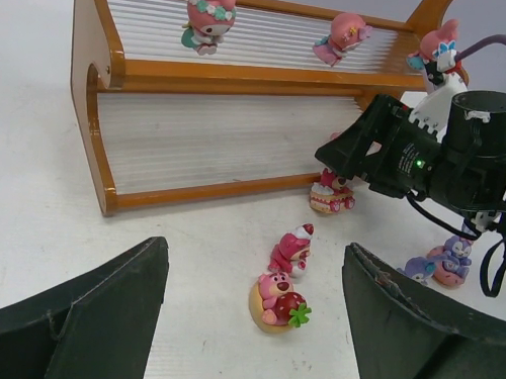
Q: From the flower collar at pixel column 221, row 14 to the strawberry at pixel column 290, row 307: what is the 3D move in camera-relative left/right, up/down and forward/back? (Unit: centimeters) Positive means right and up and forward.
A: [6.2, -26.1, 4.8]
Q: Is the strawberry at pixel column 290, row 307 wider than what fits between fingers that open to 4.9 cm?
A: no
